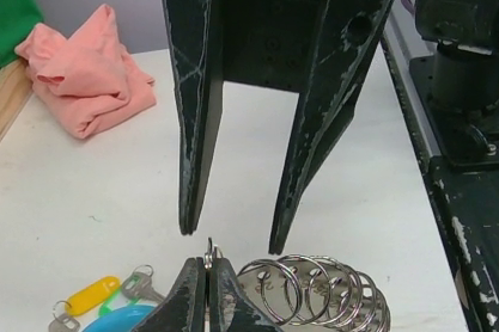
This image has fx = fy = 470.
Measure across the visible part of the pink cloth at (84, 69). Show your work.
Actual size: about 14.1 cm
Endpoints: (39, 95), (125, 48)
Size in the image = sqrt((125 - 39)^2 + (95 - 48)^2) = 98 px
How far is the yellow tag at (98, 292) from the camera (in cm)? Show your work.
Actual size: about 4.9 cm
Endpoints: (66, 312), (119, 280)
Size in the image = sqrt((119 - 66)^2 + (312 - 280)^2) = 62 px
Depth = focal length * actual size / size in the image = 470 * 4.9 / 62 = 37.1 cm
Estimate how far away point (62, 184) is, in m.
0.508
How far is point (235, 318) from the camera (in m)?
0.094
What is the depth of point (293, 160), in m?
0.157
